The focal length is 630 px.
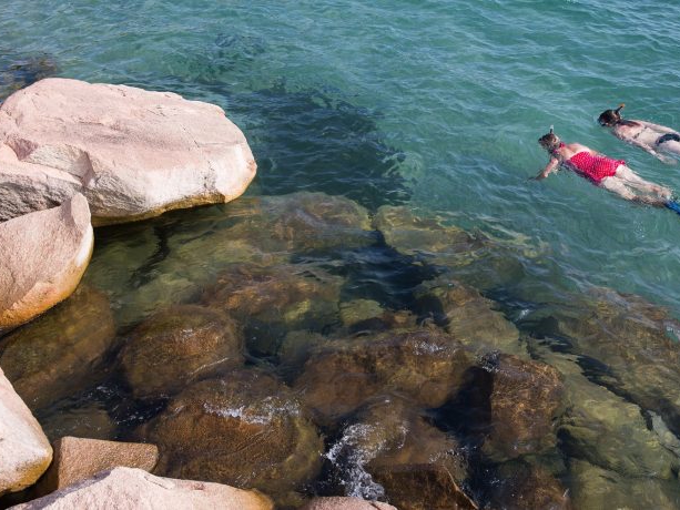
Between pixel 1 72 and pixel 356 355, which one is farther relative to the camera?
pixel 1 72

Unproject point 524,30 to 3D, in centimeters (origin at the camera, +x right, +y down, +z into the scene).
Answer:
(543, -663, 1819)

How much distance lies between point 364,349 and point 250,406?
1.63 m

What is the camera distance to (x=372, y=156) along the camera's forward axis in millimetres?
13309

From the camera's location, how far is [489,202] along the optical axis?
1212cm

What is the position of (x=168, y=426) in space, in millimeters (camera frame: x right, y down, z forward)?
(-1783, 1797, 6869)

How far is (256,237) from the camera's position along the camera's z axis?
415 inches

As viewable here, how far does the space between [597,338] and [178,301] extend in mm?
5910

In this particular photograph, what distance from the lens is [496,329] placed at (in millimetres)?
8611

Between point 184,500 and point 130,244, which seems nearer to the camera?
point 184,500

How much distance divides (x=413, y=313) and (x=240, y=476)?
11.7 feet

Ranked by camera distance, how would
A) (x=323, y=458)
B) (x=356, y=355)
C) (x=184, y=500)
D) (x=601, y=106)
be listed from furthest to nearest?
1. (x=601, y=106)
2. (x=356, y=355)
3. (x=323, y=458)
4. (x=184, y=500)

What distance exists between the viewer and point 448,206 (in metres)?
12.0

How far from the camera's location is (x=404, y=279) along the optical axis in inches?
385

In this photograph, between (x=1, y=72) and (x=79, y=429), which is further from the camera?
(x=1, y=72)

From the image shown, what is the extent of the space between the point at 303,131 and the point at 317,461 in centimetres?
891

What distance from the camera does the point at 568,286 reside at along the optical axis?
995 centimetres

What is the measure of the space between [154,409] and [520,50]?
47.0 ft

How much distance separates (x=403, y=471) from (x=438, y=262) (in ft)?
15.0

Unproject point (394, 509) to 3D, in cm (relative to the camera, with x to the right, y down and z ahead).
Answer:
(50, 231, 571)

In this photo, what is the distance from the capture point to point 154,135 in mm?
10574

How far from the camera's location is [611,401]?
7563 millimetres

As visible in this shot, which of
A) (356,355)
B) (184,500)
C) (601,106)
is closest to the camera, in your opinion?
(184,500)
